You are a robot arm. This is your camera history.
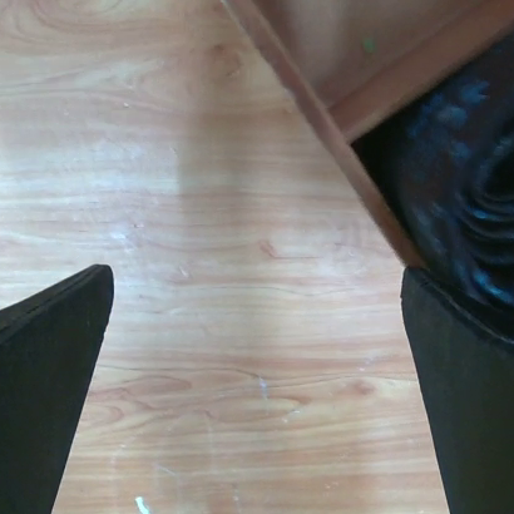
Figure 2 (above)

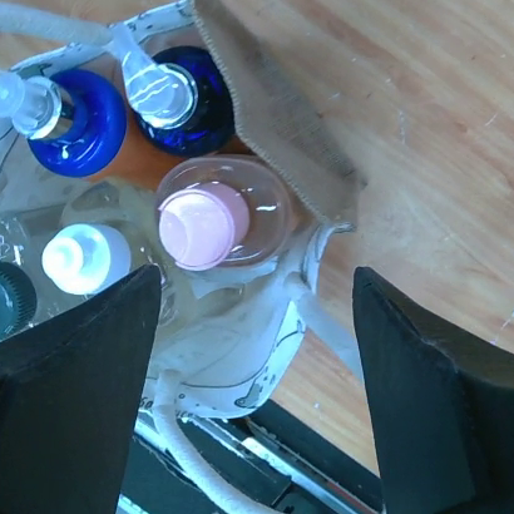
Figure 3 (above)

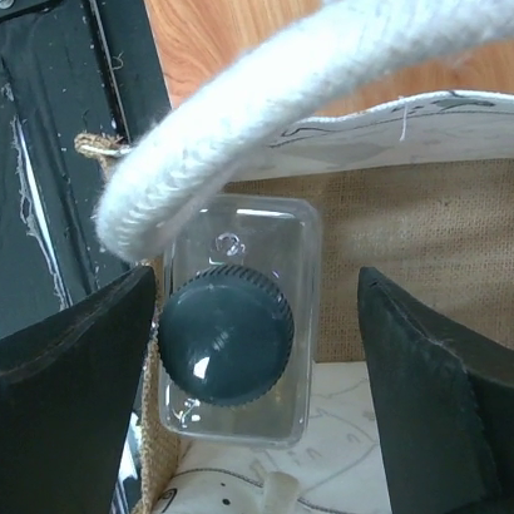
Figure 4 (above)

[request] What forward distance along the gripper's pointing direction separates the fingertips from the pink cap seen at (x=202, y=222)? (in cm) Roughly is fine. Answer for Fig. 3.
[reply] 3
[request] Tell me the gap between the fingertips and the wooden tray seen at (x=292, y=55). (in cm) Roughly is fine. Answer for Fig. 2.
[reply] 8
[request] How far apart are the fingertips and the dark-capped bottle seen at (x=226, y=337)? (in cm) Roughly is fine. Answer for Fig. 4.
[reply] 3
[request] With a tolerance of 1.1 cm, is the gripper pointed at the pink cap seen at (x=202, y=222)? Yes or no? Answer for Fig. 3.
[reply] No
